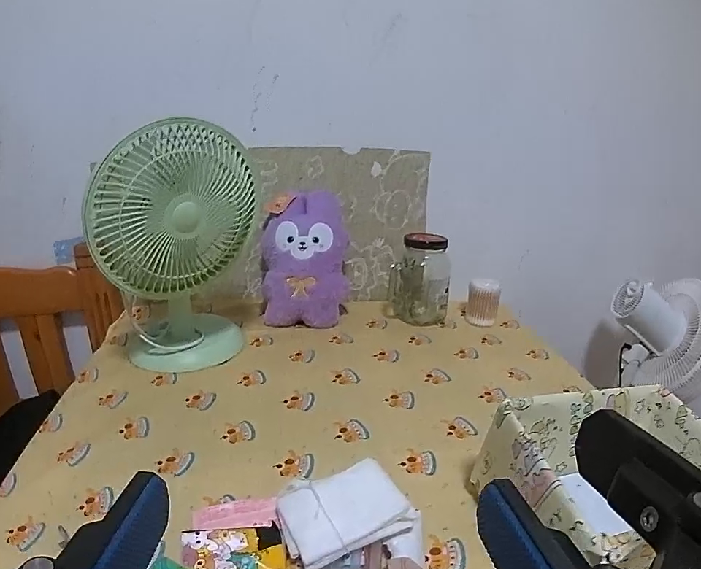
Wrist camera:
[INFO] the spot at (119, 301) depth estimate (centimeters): 74.0
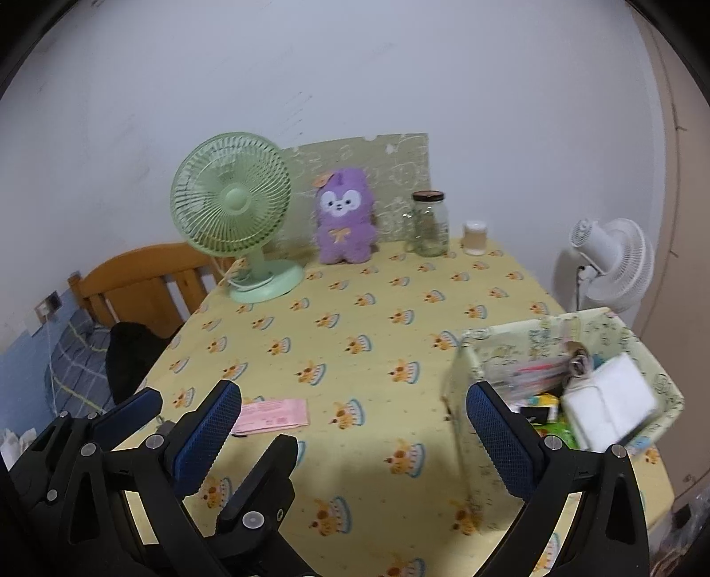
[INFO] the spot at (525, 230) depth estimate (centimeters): 65.0
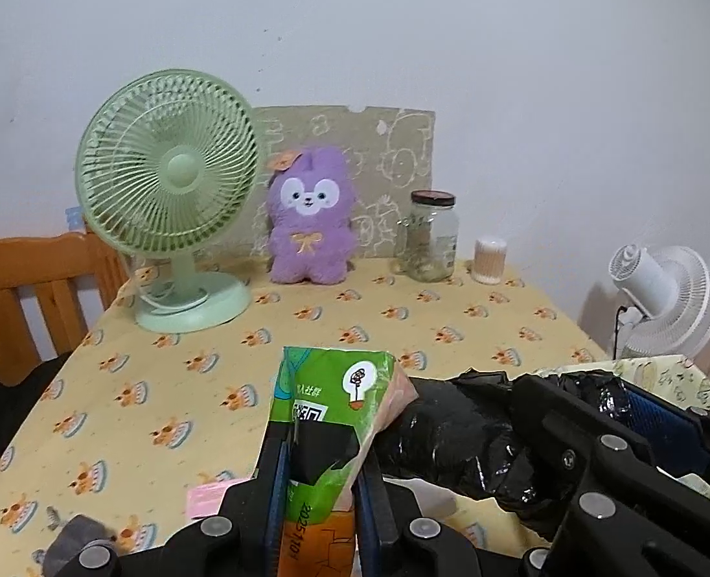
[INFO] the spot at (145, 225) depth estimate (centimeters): 37.9
